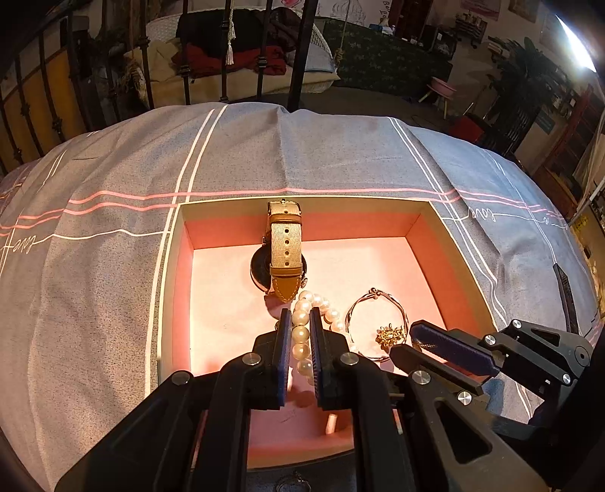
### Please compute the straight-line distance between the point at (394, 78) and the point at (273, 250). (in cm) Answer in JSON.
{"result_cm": 277.7}

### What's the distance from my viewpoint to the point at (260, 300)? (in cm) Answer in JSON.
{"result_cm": 15.6}

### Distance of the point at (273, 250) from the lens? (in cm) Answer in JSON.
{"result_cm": 12.2}

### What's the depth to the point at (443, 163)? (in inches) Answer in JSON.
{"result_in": 11.8}

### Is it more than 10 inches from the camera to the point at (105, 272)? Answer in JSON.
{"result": false}

